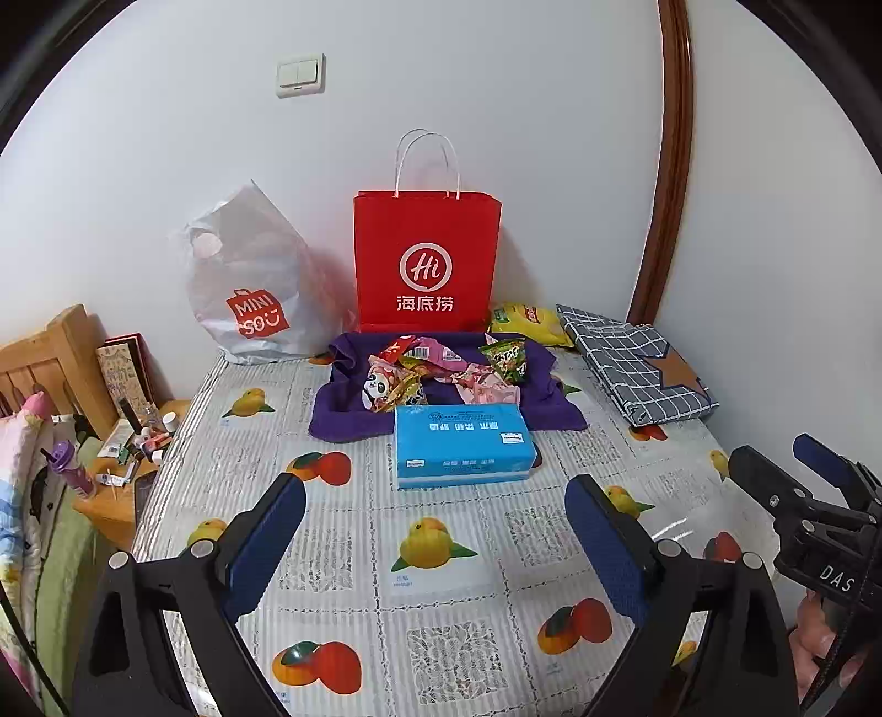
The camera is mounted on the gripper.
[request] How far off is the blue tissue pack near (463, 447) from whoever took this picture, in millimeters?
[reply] 360 mm
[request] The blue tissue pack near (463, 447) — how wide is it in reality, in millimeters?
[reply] 94 mm
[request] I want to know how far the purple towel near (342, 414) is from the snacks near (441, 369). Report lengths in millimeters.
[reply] 171 mm
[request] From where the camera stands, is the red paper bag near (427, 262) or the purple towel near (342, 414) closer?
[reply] The purple towel
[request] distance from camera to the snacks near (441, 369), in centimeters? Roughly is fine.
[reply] 52 cm
